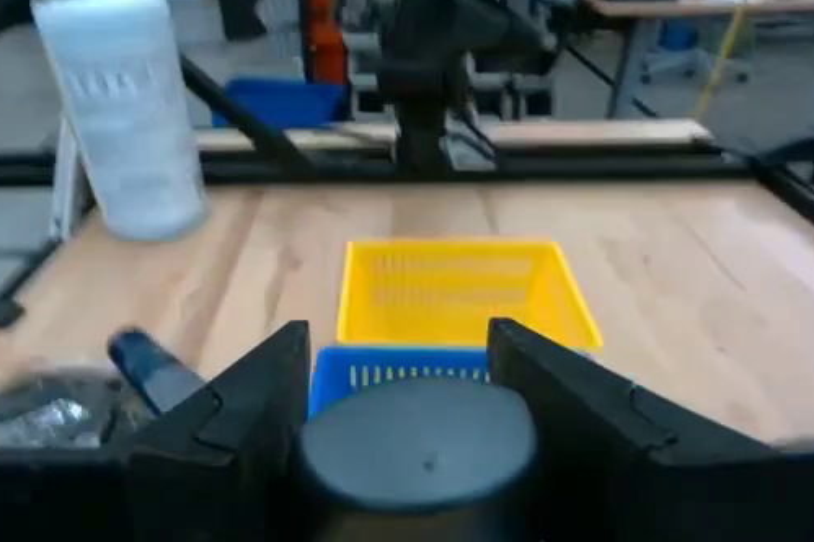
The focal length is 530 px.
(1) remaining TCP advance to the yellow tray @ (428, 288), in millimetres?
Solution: 278mm from the fingertips.
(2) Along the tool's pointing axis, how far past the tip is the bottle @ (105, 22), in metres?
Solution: About 0.35m, forward only.
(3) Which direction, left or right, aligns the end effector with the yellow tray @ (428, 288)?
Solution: Right, as far as I can tell.
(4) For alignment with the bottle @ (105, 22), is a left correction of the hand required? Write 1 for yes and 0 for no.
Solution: 1
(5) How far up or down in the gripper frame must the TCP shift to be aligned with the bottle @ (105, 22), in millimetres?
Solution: Move 80mm up.
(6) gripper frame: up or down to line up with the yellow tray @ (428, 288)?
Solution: Shift down.
